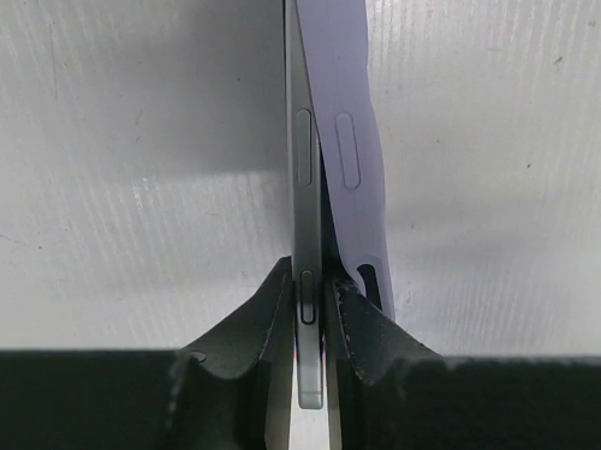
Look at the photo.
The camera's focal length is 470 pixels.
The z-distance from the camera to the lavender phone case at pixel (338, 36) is 102 mm.
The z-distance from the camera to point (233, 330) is 89 mm.
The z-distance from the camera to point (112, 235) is 187 mm.
